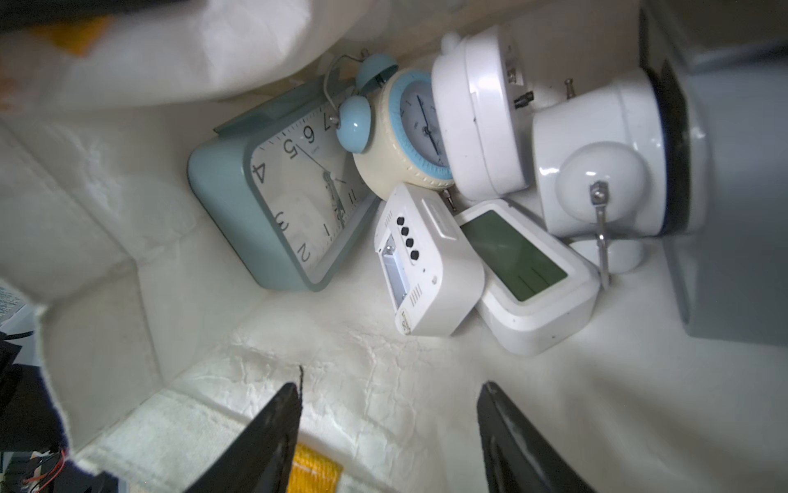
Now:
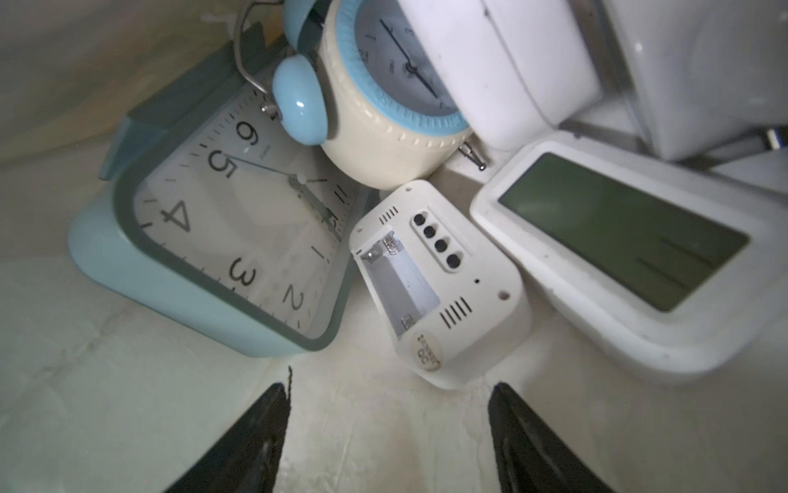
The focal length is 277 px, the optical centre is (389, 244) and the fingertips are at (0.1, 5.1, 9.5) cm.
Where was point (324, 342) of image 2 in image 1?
[318, 288]
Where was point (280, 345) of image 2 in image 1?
[293, 279]
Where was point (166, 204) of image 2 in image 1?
[256, 162]
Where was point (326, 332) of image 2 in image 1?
[320, 283]
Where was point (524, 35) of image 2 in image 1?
[490, 140]
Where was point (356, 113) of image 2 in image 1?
[387, 144]
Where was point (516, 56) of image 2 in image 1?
[485, 148]
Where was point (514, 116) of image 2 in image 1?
[477, 180]
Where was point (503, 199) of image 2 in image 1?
[462, 227]
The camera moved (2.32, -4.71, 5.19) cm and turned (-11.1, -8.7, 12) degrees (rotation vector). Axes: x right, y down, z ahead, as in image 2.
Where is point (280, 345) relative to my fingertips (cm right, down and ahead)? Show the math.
Match in image 1: (293, 279)
Lens distortion: small
Corrected for the turn = (293, 279) rotated by (11.1, 8.7, -12) degrees = (342, 239)
Shift in y = 239 − 345 = -106 px
Pixels from centre = 239 − 244 = -5 px
Depth = (focal length × move down − pixels from centre × move ahead) ÷ shift = (277 × (-4.71) − (-5) × 5.19) ÷ (-106) = (-1304.67 − (-25.95)) ÷ (-106) = -1278.72 ÷ (-106) = 12.1 cm
Right of the camera ≈ -4.7 cm
Down from the camera ≈ 4.1 cm
From the fingertips = (right, down, depth) − fingertips = (-4.7, 4.1, 12.1) − (0.1, 5.1, 9.5) = (-4.8, -1.0, 2.6) cm
Between the fingers? no
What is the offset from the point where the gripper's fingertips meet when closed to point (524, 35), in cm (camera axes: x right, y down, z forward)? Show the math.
Match in image 1: (490, 140)
Lens distortion: small, but non-square pixels can throw off triangulation
Depth ≈ 7.8 cm
Right of the camera ≈ 3.8 cm
Down from the camera ≈ -5.5 cm
From the fingertips = (right, down, depth) − fingertips = (3.8, -5.5, 7.8) − (0.1, 5.1, 9.5) = (3.7, -10.6, -1.7) cm
Between the fingers? no
